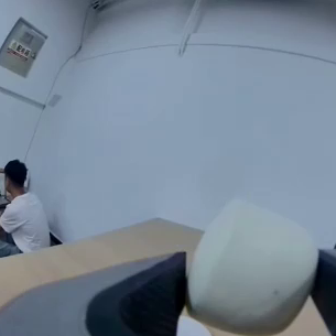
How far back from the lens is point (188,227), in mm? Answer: Around 989 mm.
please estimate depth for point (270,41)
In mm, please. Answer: Around 861 mm.
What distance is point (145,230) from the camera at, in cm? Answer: Around 85.7 cm.
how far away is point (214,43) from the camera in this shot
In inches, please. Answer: Around 41.4 in.
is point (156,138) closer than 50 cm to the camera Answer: Nope.
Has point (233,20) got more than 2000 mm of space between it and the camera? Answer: Nope.
